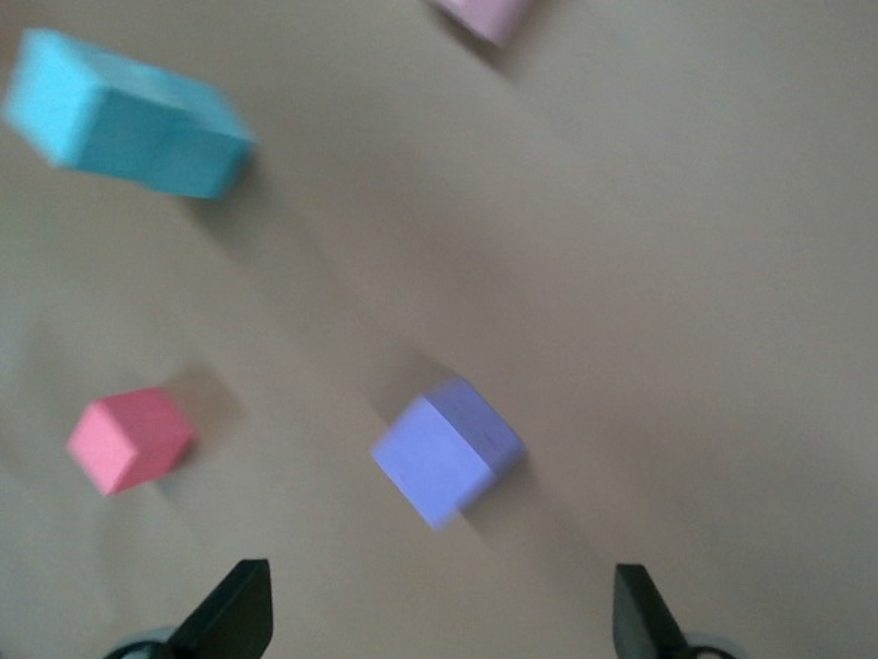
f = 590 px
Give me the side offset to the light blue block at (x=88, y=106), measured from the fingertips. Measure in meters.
0.225 m left or so.
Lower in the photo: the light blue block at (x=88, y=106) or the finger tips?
In the photo, the finger tips appear lower than the light blue block at (x=88, y=106).
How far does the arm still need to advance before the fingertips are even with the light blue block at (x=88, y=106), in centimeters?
Close to 20.6 cm.
